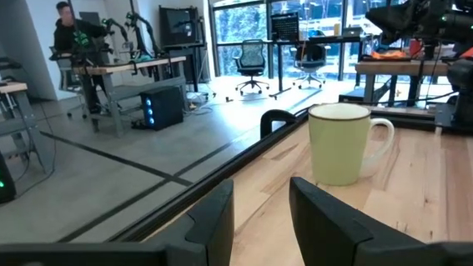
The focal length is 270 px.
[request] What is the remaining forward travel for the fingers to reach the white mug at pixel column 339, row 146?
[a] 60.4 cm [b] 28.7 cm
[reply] [b]
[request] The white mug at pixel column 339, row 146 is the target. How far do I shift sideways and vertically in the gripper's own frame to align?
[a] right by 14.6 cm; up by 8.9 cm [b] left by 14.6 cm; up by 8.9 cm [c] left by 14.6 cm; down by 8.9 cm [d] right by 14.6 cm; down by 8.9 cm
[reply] [d]
